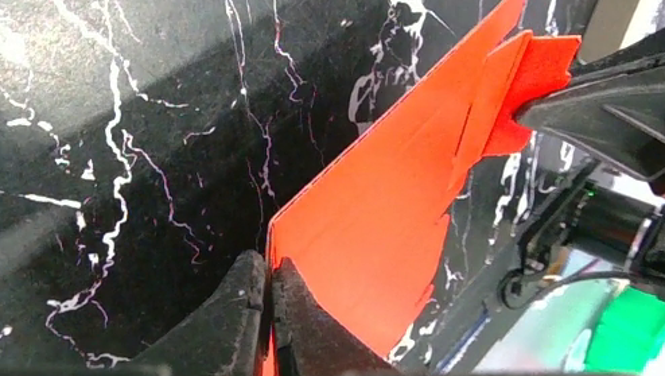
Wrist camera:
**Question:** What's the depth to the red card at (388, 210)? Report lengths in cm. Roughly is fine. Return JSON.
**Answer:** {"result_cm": 23}

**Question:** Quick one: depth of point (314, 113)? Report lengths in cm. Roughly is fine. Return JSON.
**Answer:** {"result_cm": 23}

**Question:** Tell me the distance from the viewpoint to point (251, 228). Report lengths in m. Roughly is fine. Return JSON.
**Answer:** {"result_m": 0.23}

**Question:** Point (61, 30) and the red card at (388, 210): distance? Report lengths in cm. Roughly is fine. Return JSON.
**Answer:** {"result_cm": 13}

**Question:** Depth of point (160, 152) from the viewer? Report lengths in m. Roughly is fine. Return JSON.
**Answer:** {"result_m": 0.18}

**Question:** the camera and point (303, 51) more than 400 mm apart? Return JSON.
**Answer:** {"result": false}

